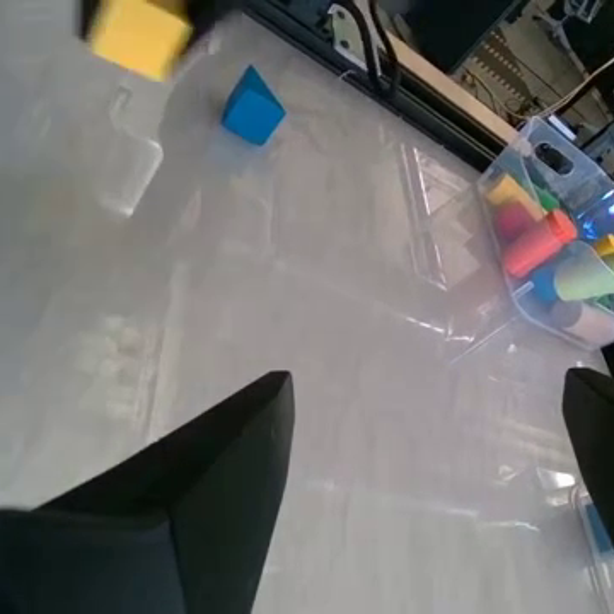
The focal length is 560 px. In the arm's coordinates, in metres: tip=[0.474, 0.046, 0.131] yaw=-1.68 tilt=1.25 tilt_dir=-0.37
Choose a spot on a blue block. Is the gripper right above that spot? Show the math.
Blue block: at (254, 111)
Spot straight below the gripper: (167, 589)
Error right in the picture ≈ -0.032 m (as if seen from straight overhead; perspective puts the point's pixel right of the landing spot)
Error up in the picture ≈ 0.256 m
Picture right, in the arm's axes = (cos(yaw), sin(yaw)) = (cos(-1.68), sin(-1.68)) = (-0.109, -0.994)
Picture up, in the arm's axes = (-sin(yaw), cos(yaw)) = (0.994, -0.109)
Move = error right × picture right + error up × picture up = -0.032 × (-0.109, -0.994) + 0.256 × (0.994, -0.109) = (0.258, 0.004) m
Target = tip + move = (0.474, 0.046) + (0.258, 0.004) = (0.732, 0.050) m
Length of the move = √(0.258² + 0.004²) = 0.258 m
Lined up (within 0.02 m)? 0.258 ≥ 0.02, so no
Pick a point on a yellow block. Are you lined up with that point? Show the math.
Yellow block: at (142, 28)
Spot straight below the gripper: (167, 589)
Error right in the picture ≈ -0.094 m
Error up in the picture ≈ 0.179 m
Picture right, in the arm's axes = (cos(yaw), sin(yaw)) = (cos(-1.68), sin(-1.68)) = (-0.109, -0.994)
Picture up, in the arm's axes = (-sin(yaw), cos(yaw)) = (0.994, -0.109)
Move = error right × picture right + error up × picture up = -0.094 × (-0.109, -0.994) + 0.179 × (0.994, -0.109) = (0.188, 0.074) m
Target = tip + move = (0.474, 0.046) + (0.188, 0.074) = (0.662, 0.120) m
Length of the move = √(0.188² + 0.074²) = 0.202 m
Lined up (within 0.02 m)? 0.202 ≥ 0.02, so no
